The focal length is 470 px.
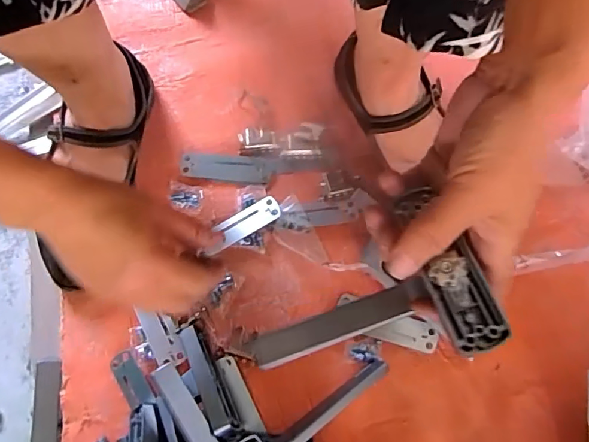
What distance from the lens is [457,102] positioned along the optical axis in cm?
26.3

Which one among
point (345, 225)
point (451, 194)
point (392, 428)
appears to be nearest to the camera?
point (451, 194)

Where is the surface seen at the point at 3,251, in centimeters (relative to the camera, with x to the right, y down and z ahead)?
(-30.9, 3.3, 50.4)

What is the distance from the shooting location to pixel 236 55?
1.824 ft

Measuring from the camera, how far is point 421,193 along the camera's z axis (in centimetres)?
28.7

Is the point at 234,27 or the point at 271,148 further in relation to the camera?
the point at 234,27

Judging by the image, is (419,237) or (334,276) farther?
(334,276)

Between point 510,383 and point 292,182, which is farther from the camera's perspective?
point 292,182

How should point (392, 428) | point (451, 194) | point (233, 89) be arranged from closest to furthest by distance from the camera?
point (451, 194), point (392, 428), point (233, 89)

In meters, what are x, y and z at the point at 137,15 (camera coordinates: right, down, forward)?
(-0.193, -0.252, 0.582)

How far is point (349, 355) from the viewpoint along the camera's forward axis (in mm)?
444

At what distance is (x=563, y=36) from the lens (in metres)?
0.228

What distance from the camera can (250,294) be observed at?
1.517ft

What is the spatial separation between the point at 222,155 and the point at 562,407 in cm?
40.5

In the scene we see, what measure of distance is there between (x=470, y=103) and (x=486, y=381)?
290mm

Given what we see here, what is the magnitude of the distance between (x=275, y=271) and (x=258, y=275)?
0.017 metres

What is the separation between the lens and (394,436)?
0.426 metres

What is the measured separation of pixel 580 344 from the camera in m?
0.430

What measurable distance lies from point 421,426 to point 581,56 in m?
0.333

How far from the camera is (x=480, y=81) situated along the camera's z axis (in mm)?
252

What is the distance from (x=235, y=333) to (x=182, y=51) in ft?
1.106

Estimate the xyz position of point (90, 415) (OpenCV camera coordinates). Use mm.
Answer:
(-187, 179, 436)

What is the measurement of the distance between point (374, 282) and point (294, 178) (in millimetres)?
136
